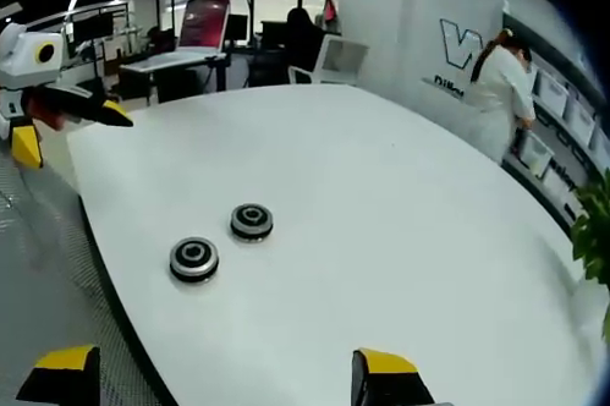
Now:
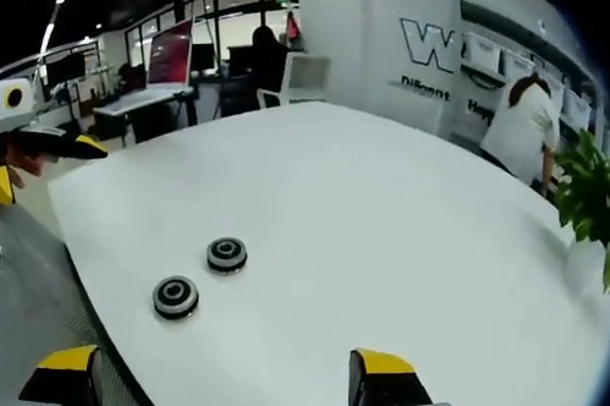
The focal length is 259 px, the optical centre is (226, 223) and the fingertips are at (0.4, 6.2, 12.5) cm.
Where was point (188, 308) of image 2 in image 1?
[206, 273]
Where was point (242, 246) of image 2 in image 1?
[269, 215]
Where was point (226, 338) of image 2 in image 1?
[243, 309]
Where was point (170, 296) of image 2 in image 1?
[189, 257]
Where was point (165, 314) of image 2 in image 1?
[181, 277]
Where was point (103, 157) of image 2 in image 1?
[129, 125]
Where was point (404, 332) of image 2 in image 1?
[412, 332]
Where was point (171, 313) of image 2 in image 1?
[188, 276]
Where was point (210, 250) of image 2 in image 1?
[235, 214]
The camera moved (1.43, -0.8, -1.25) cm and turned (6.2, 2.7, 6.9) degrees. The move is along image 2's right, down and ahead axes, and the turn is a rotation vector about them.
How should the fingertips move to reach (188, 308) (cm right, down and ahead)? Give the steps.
Same point in image 1: (206, 273)
Lens distortion: too large to triangulate
Depth by eye ≈ 21.9 cm
Right of the camera ≈ -3.4 cm
Down from the camera ≈ 7.6 cm
Offset = (right, down, depth) - fingertips = (-3.4, 7.6, 21.9) - (0.4, 6.2, 12.5) = (-3.8, 1.4, 9.4) cm
If I closed now, would that point be between the fingertips? no
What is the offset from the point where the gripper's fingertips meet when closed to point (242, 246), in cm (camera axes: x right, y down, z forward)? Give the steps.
Same point in image 1: (269, 215)
Lens distortion: small
Without the rotation = (269, 215) rotated by (-6.2, -2.7, -6.9) degrees = (257, 239)
Shift in x = 257 - 242 = 15 px
Pixels from centre = 257 - 226 = 31 px
Depth = (focal length * move right - pixels from centre * move ahead) / shift = (259 * 1.43 - 31 * (-1.25)) / 15 = (370.37 - (-38.75)) / 15 = 409.12 / 15 = 27.3 cm
Right of the camera = (x - centre x) * depth / focal length = (242 - 226) * 27.3 / 259 = 1.7 cm
Down from the camera = (y - centre y) * depth / focal length = (246 - 223) * 27.3 / 259 = 2.4 cm
Offset = (right, down, depth) - fingertips = (1.7, 2.4, 27.3) - (0.4, 6.2, 12.5) = (1.3, -3.8, 14.8) cm
If I closed now, would that point be between the fingertips? no
